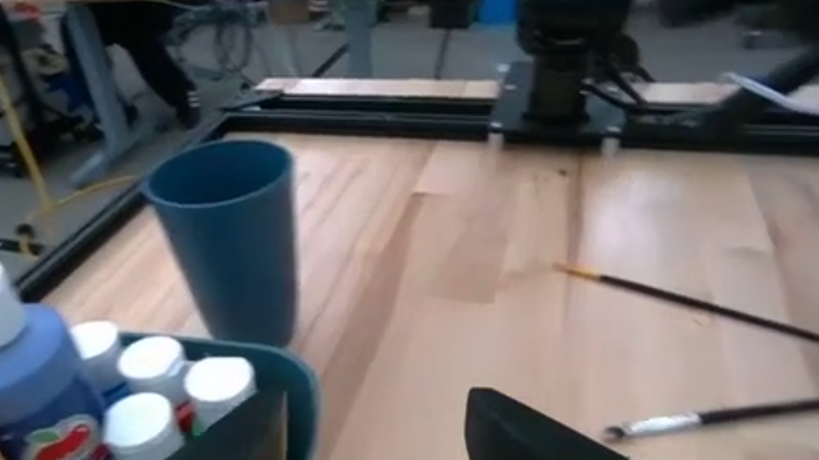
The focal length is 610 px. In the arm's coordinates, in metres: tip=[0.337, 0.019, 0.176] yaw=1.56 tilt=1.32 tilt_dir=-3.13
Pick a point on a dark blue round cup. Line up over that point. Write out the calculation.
Dark blue round cup: pixel (221, 186)
Spot straight below the gripper: below the picture
Error right in the picture ≈ -0.082 m
Error up in the picture ≈ 0.280 m
Picture right, in the arm's axes = (cos(yaw), sin(yaw)) = (cos(1.56), sin(1.56)) = (0.011, 1.000)
Picture up, in the arm's axes = (-sin(yaw), cos(yaw)) = (-1.000, 0.011)
Move = error right × picture right + error up × picture up = -0.082 × (0.011, 1.000) + 0.280 × (-1.000, 0.011) = (-0.281, -0.079) m
New position = tip + move = (0.337, 0.019) + (-0.281, -0.079) = (0.056, -0.060) m
Length of the move = √((-0.281)² + (-0.079)²) = 0.292 m
Lined up before moving (within 0.02 m)? 0.292 ≥ 0.02, so no
